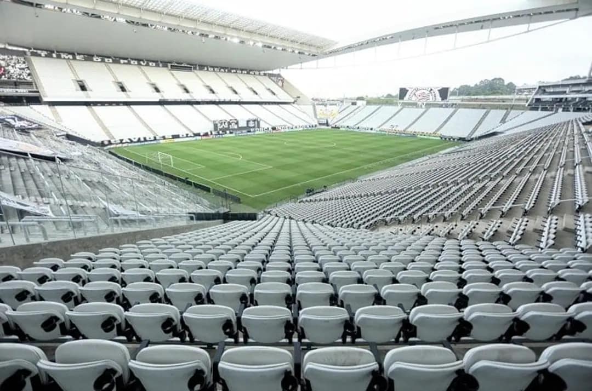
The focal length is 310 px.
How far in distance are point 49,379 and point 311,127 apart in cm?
7110

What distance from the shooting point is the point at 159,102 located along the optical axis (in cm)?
5834

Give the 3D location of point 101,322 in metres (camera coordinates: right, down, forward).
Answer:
(-1.92, 1.25, 3.05)

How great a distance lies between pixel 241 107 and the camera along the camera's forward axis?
6844cm

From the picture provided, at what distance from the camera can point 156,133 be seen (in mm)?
49062

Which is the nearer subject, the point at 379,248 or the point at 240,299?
the point at 240,299

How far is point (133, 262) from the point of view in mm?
5562

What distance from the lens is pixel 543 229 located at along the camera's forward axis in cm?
980

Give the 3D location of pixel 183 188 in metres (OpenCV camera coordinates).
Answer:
(-7.77, -0.48, 21.53)

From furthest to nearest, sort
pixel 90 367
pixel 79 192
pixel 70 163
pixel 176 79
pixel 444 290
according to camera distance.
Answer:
pixel 176 79, pixel 70 163, pixel 79 192, pixel 444 290, pixel 90 367

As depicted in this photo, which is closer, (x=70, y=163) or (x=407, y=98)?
(x=70, y=163)

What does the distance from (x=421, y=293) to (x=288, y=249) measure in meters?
4.37

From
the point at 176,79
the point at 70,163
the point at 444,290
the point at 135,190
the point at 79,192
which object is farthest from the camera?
the point at 176,79

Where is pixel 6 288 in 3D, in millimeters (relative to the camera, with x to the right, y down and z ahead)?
(-3476, 1123, 3732)

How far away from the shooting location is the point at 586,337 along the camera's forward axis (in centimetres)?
320

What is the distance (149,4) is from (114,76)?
18841mm

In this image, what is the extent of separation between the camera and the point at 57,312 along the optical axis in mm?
3100

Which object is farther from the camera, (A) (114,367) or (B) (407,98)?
(B) (407,98)

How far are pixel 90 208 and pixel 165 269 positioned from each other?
271 inches

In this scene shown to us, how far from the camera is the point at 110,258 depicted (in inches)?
241

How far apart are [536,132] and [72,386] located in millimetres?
46059

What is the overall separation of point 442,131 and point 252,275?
6351cm

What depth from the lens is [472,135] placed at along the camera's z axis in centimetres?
5500
